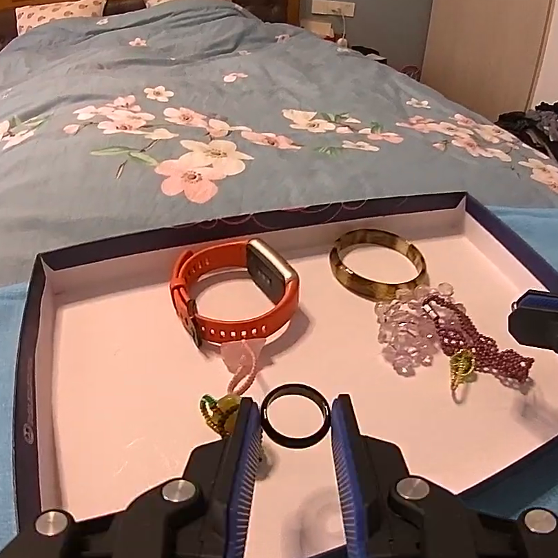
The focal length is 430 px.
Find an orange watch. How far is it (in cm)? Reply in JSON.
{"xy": [262, 263], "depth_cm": 22.9}
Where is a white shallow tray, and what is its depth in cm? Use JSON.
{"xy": [121, 378], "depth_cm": 19.1}
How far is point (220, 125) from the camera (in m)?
0.669
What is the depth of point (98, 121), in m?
0.532
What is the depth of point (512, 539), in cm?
6.6
